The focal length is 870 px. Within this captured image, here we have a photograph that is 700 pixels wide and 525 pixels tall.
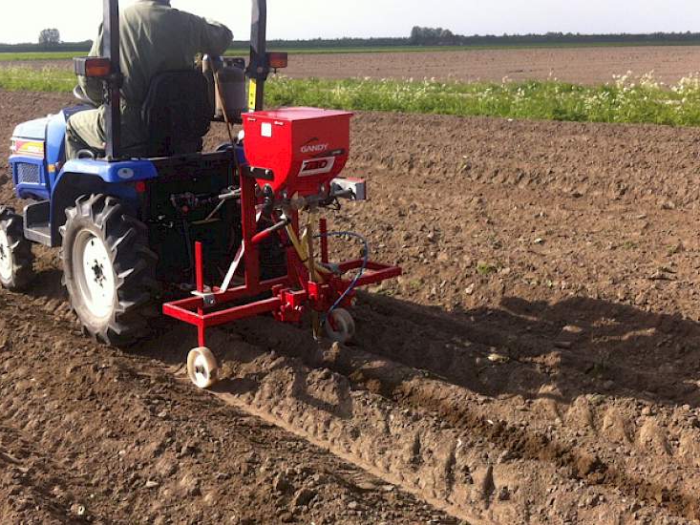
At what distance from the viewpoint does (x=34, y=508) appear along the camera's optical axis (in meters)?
3.62

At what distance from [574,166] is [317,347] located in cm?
599

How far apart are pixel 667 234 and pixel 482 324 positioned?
2777 mm

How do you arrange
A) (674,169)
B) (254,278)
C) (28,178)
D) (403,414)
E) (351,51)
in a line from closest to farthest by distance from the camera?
1. (403,414)
2. (254,278)
3. (28,178)
4. (674,169)
5. (351,51)

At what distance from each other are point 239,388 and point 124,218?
124 centimetres

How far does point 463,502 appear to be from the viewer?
156 inches

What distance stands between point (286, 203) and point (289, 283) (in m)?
0.75

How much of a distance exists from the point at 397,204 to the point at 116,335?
15.3 feet

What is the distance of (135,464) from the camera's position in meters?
4.21

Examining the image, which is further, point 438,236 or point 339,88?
point 339,88

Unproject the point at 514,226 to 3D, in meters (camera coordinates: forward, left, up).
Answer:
(8.42, -1.58, 0.35)

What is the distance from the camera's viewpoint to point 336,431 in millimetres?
4570

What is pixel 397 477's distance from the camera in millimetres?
4172

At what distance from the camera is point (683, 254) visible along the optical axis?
7.39 metres

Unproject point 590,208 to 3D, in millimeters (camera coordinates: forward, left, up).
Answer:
(9055, -2491, 559)

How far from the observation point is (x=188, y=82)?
5.38 m

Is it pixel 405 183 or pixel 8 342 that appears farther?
pixel 405 183

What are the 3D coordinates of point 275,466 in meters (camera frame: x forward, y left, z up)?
(4.09, 0.35, -0.96)

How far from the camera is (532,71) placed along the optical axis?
38.7m

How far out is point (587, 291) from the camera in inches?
257

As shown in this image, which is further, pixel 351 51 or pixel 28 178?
pixel 351 51

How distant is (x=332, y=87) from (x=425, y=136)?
1114 cm

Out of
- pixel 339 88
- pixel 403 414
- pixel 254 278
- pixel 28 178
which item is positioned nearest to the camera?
pixel 403 414
